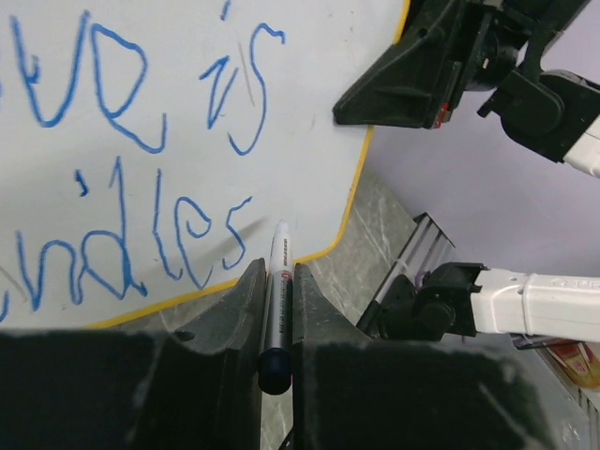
(1) Let me know the depth of the surface at column 411, row 283. (Unit: inches)
Solution: I'd say 23.1 inches.
(2) Which is nearer to us in this shot, the surface at column 105, row 218 or the surface at column 406, row 337?
Solution: the surface at column 105, row 218
(3) Quick one: the surface at column 84, row 295 or the surface at column 584, row 422, which is farther out from the camera?
Solution: That's the surface at column 584, row 422.
